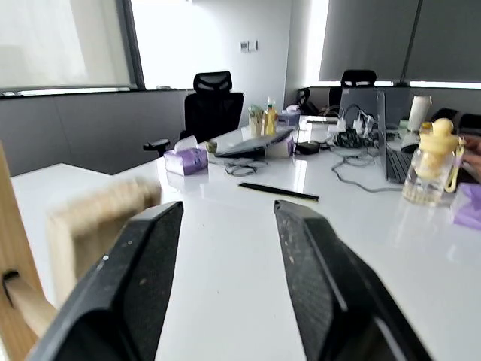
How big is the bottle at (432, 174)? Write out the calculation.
True span ≈ 18.8 cm
Edge pixels: (423, 204), (450, 120)
Span in the image = √((450 − 423)² + (204 − 120)²) = 88 px
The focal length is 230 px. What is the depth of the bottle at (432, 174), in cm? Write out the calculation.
Depth = focal length × true span / span in the image = 230 × 18.8 / 88 = 49.1 cm
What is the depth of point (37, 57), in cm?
127.1
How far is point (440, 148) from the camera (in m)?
0.485
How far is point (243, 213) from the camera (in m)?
0.512
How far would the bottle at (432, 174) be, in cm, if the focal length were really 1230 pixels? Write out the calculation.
Depth = focal length × true span / span in the image = 1230 × 18.8 / 88 = 262.8 cm
